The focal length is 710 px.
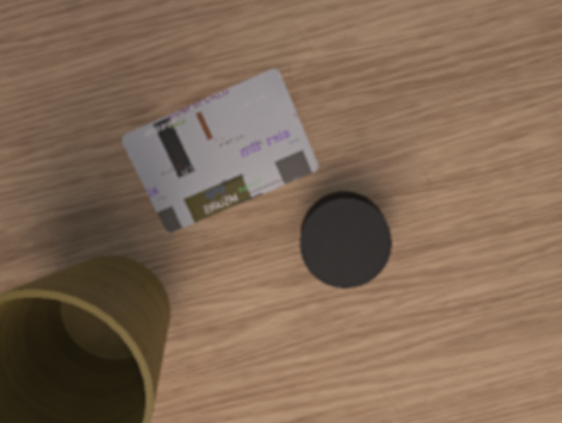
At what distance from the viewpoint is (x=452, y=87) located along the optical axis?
354 mm

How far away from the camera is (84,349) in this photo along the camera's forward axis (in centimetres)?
38.3

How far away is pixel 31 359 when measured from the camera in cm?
34.5

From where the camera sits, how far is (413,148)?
36.0 centimetres

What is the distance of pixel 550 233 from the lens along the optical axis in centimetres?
36.5

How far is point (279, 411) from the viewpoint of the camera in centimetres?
39.0

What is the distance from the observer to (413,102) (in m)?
0.356

